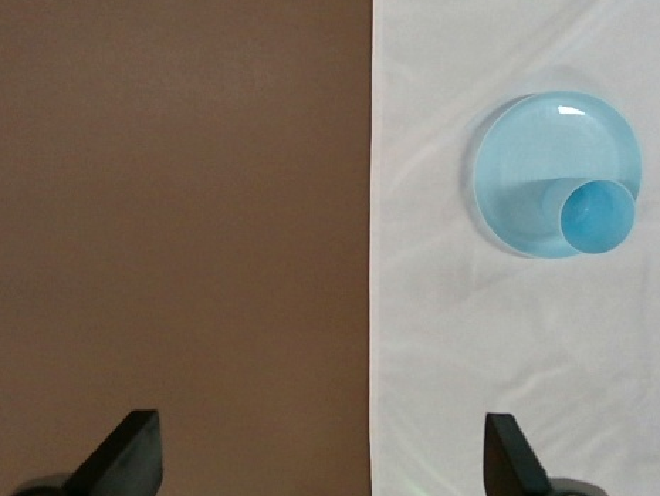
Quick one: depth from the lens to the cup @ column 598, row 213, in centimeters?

About 55.1 cm

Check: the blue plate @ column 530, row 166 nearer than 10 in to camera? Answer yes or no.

No

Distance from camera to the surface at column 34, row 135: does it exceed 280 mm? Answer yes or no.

Yes

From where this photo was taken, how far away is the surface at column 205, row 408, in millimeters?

About 697 mm

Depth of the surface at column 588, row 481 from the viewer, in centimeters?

About 68.7 cm

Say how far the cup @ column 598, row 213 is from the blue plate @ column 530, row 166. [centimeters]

About 9.2 cm

